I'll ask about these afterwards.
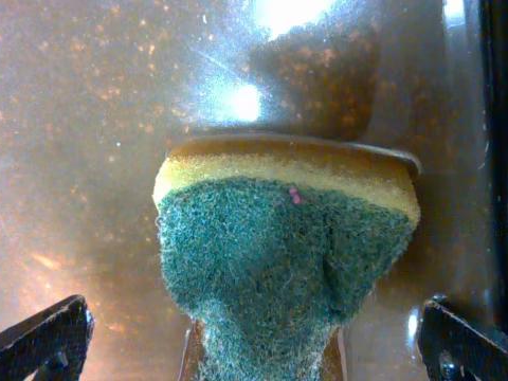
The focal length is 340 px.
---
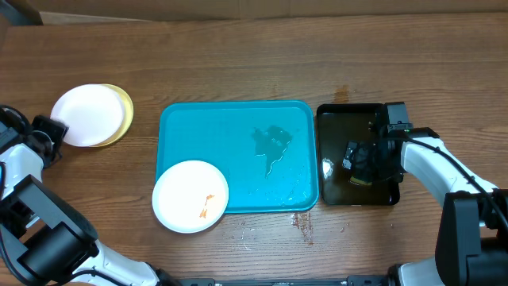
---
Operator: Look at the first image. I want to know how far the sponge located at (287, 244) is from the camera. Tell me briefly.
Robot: Roughly 3.0 in.
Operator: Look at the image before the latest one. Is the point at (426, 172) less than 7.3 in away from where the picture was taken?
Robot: Yes
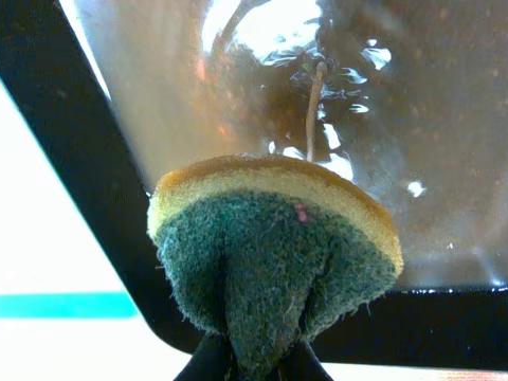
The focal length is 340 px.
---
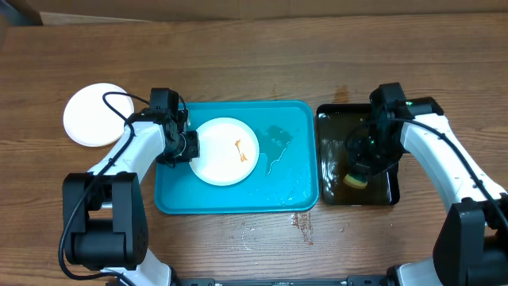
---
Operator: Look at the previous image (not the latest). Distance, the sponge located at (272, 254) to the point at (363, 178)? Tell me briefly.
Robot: I'd say 3.5 in.
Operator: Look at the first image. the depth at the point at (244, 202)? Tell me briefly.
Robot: About 2.9 in.
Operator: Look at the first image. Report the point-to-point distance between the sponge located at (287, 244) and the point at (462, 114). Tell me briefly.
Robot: Around 1.9 in.
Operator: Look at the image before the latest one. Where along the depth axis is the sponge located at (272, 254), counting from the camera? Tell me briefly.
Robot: It's about 2.9 in away.
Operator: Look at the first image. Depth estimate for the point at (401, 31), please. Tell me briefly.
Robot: Its depth is about 2.9 in.
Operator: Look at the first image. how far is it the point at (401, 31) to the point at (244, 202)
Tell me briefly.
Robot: Best guess: 2.0 in.
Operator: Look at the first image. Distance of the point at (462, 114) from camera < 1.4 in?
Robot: No
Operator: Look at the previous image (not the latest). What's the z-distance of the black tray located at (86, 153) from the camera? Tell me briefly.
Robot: It's roughly 5.6 in from the lens.
